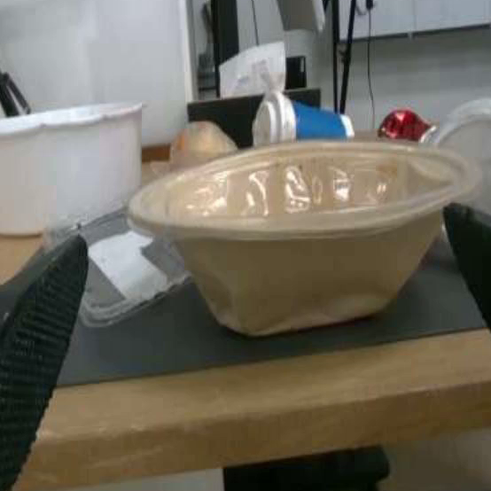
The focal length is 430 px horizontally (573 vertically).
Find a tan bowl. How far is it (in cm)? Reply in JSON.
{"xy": [299, 228], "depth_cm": 18.5}
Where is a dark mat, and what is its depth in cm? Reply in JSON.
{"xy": [351, 336], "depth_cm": 23.6}
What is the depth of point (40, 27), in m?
0.752
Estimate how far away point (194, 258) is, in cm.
21.5
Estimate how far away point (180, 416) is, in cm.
19.5
